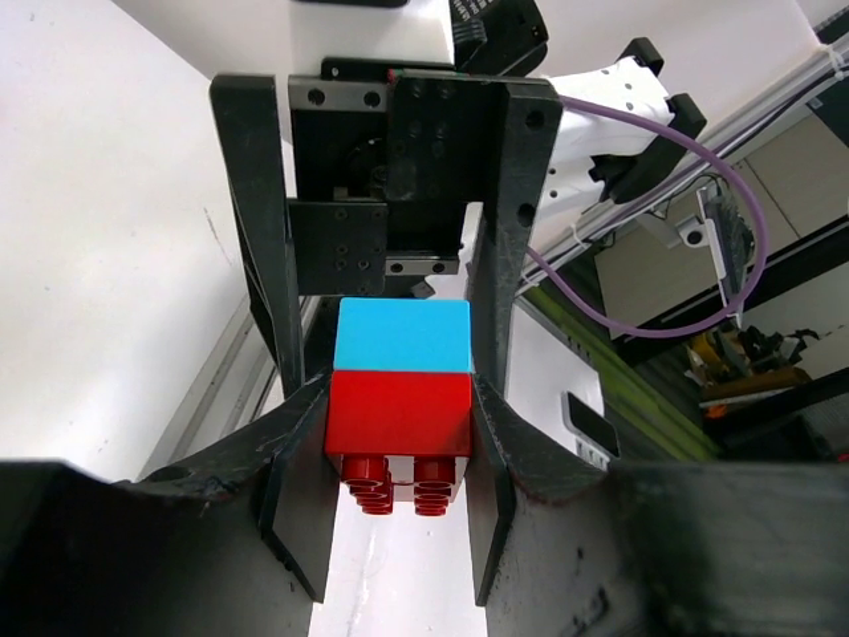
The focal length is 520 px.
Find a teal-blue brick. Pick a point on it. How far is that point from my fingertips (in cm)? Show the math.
Where the fingertips would meet: at (403, 381), depth ≈ 14.9 cm
Teal-blue brick: at (388, 335), depth ≈ 12.5 cm
Ahead = object depth - fingertip depth = 12.5 - 14.9 = -2.4 cm
Right of the fingertips ≈ -0.3 cm
Down from the fingertips ≈ -1.4 cm
Distance = √(ahead² + right² + down²) = √((-2.4)² + (-0.3)² + (-1.4)²) = 2.8 cm
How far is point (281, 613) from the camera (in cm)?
8.1
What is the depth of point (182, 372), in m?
0.462
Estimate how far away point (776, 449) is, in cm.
388.6
